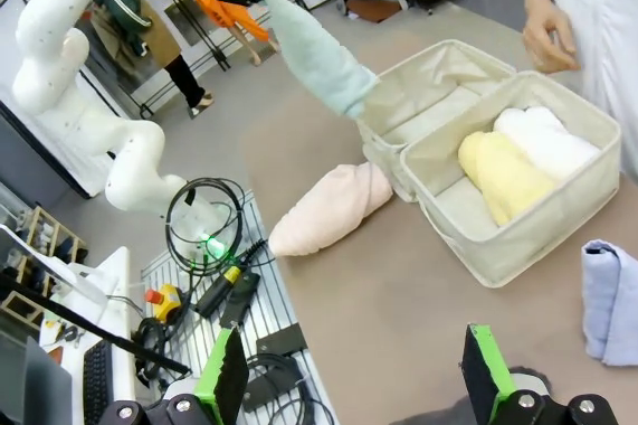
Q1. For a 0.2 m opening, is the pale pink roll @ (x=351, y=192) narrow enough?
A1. Yes

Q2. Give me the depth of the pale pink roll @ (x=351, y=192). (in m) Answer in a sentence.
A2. Along the camera's viewing axis, the pale pink roll @ (x=351, y=192) is 0.701 m out.

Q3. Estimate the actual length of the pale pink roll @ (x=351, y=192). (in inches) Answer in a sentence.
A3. From one end to the other, the pale pink roll @ (x=351, y=192) is roughly 9.2 in.

